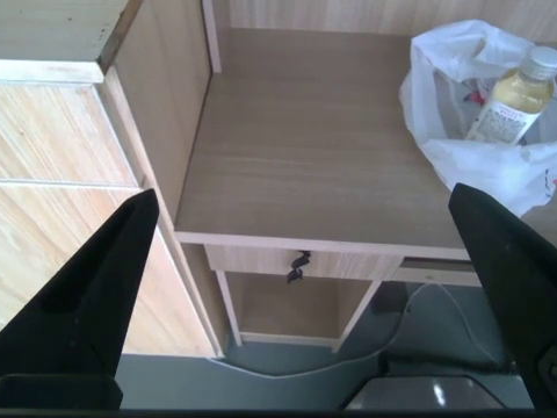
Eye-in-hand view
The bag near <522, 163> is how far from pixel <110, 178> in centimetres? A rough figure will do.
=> 45
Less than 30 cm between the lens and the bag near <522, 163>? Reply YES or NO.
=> NO
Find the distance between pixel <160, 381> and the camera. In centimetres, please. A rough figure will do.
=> 106
